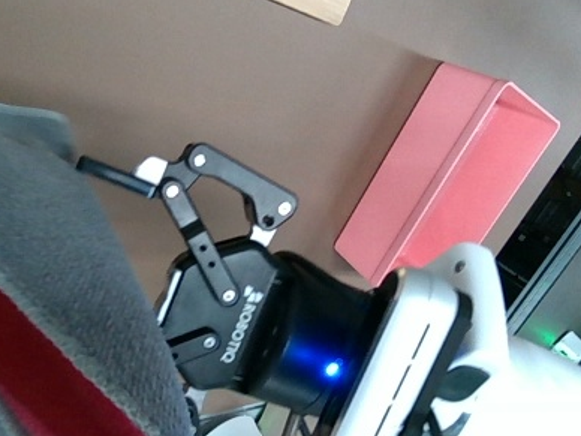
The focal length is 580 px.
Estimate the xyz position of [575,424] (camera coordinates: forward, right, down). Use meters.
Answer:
(0.320, 0.153, 0.112)

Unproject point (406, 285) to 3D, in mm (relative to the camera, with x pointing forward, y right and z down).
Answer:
(260, 50, 30)

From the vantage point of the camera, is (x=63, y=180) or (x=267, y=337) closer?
(x=63, y=180)

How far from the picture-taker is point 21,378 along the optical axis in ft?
0.572

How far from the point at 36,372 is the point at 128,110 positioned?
0.399 meters

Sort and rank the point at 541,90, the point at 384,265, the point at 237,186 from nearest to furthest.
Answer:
the point at 237,186
the point at 384,265
the point at 541,90

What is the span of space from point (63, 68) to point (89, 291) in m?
0.369

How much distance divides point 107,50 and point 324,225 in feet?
1.478

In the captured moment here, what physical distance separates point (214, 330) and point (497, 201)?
0.705 m

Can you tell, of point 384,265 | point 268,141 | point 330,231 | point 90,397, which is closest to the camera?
point 90,397

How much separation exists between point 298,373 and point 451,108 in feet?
1.898

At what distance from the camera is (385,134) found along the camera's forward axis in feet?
2.776

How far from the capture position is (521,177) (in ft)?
2.860

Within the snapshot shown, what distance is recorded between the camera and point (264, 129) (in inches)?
26.63

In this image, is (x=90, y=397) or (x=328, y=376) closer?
(x=90, y=397)

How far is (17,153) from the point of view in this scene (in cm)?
20.5

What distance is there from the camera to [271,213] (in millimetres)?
295

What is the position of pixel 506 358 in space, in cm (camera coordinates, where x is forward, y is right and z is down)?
(26.8, 9.7, 6.4)

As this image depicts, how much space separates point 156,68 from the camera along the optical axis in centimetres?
53.8

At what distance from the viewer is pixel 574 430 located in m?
0.319

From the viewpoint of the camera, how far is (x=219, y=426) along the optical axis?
955 mm

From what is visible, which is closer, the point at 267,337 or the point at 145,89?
the point at 267,337

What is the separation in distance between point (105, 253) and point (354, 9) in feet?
1.818
